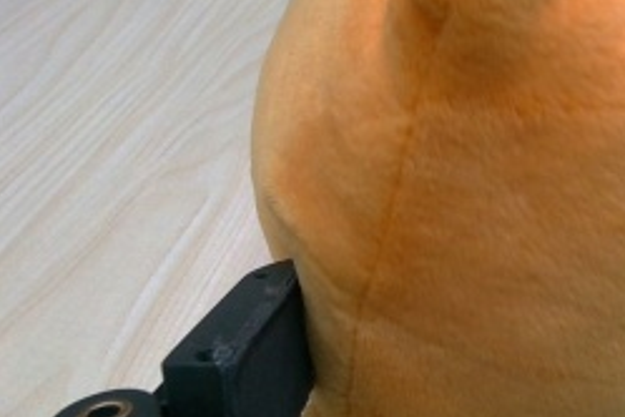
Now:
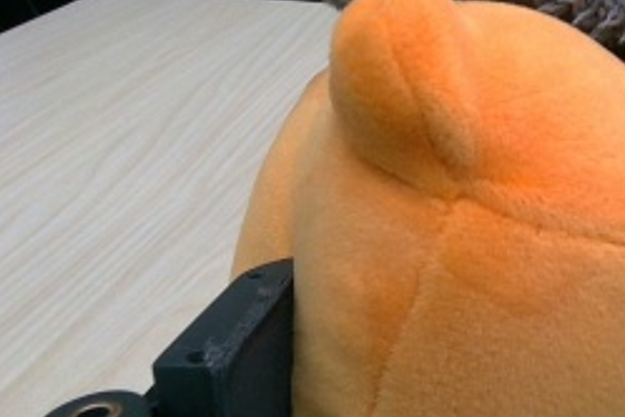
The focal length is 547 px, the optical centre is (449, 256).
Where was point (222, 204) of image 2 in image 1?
[197, 70]
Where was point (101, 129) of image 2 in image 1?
[48, 9]
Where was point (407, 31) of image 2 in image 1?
out of view
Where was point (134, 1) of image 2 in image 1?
out of view
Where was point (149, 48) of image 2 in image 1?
out of view
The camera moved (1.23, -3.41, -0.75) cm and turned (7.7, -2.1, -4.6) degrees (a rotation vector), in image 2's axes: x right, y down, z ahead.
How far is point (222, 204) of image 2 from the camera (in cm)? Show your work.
Match in image 1: (197, 70)
Lens distortion: small
Corrected for the turn = (197, 70) rotated by (-7.7, 2.1, 4.6) degrees = (242, 133)
Shift in y = 133 - 204 = -71 px
Pixels from centre = 133 - 256 = -123 px
Depth = (focal length · move down - pixels from centre · move ahead) / shift = (547 · (-3.41) - (-123) · (-0.75)) / (-71) = (-1865.27 - 92.25) / (-71) = -1957.52 / (-71) = 27.6 cm
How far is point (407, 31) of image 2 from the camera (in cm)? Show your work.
Match in image 1: out of view, so can't triangulate
Depth ≈ 7.2 cm
